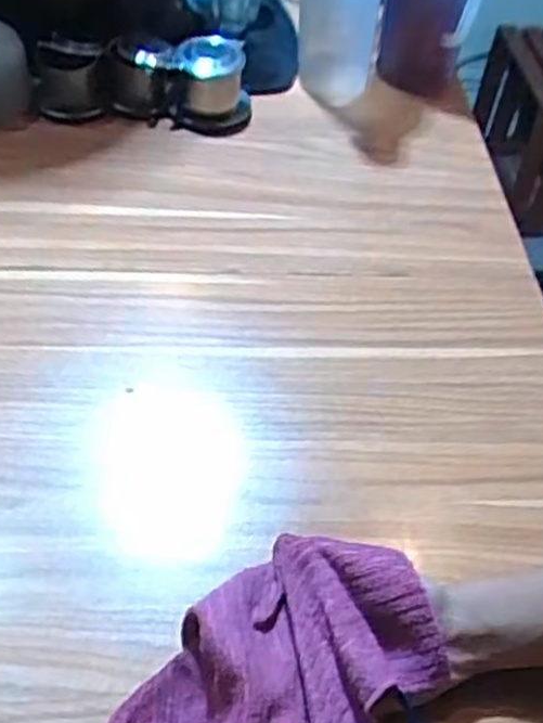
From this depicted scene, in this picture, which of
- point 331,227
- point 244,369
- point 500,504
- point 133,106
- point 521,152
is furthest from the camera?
point 521,152

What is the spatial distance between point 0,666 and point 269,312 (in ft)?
1.204

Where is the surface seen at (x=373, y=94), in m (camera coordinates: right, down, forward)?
(0.121, -0.311, 0.979)

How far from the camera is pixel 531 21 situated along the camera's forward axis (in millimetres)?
2506

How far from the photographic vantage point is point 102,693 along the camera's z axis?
0.470 metres

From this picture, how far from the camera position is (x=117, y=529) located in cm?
54.9

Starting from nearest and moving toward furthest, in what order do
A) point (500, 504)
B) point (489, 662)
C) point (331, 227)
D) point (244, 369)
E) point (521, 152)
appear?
point (489, 662) → point (500, 504) → point (244, 369) → point (331, 227) → point (521, 152)

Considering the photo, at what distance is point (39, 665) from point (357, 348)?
1.191ft

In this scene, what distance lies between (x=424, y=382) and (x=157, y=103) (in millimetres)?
454

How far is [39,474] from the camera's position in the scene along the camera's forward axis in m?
0.578

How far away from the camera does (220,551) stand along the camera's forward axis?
0.545 m

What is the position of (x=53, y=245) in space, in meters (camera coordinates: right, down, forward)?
(-0.200, -0.104, 0.752)

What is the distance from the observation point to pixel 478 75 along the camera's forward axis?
2557mm

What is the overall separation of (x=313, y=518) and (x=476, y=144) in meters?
0.539

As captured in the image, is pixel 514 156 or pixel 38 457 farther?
pixel 514 156

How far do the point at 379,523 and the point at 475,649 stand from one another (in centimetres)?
12.5

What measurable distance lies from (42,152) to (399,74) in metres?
0.432

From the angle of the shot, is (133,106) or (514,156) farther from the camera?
(514,156)

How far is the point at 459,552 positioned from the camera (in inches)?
21.85

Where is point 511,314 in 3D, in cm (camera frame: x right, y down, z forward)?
(22.0, -4.1, 73.2)

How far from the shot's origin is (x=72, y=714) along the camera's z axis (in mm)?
461

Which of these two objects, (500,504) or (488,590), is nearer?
(488,590)

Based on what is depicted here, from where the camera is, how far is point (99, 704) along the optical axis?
46.6cm
